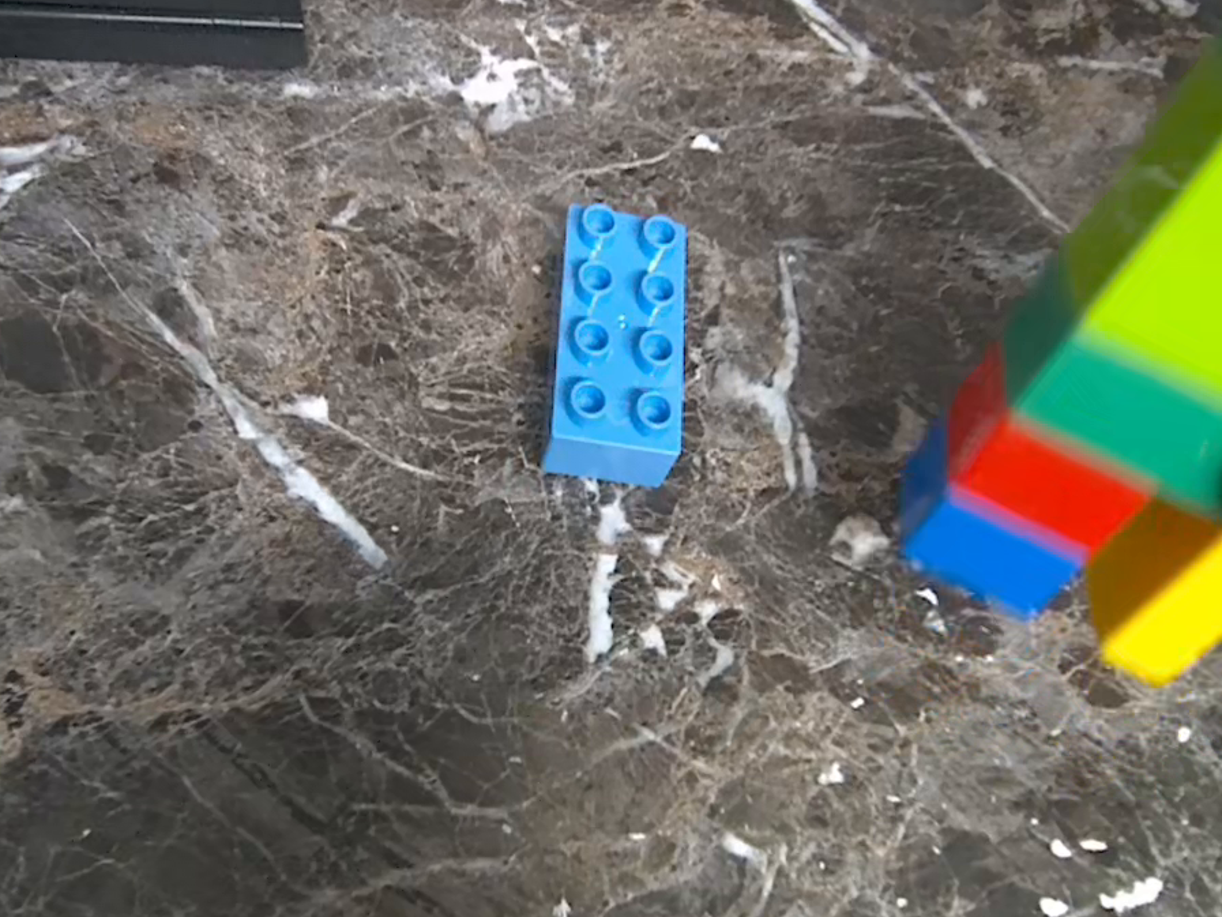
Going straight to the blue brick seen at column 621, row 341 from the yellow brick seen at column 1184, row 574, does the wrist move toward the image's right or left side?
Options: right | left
left
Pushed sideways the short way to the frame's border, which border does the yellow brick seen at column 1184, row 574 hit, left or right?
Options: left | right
right
